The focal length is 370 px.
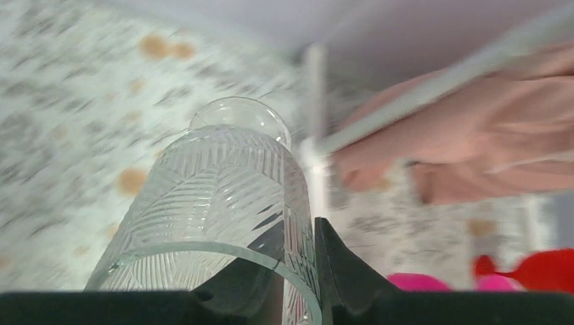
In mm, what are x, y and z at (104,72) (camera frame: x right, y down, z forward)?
(-249, -122, 516)

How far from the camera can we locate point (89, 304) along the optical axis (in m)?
0.034

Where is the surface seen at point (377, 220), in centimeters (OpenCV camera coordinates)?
(15.6, 10.0, 61.9)

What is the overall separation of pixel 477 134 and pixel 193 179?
1.610ft

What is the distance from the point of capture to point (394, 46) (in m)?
0.606

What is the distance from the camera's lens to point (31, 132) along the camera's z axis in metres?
0.467

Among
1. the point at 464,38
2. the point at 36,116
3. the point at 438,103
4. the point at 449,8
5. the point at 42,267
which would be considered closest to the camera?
the point at 438,103

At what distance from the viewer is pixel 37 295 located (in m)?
0.035

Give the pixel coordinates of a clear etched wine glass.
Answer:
(216, 194)

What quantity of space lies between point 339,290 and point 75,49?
556 millimetres

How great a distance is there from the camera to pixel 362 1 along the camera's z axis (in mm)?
508

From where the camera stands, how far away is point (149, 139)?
1.693 ft

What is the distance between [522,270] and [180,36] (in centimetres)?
66.6

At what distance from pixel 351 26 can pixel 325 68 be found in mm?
106

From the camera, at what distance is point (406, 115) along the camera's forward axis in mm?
417

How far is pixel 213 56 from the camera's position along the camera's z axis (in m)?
0.582

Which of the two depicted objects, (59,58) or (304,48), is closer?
(59,58)

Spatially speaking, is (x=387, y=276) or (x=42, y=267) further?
(x=387, y=276)
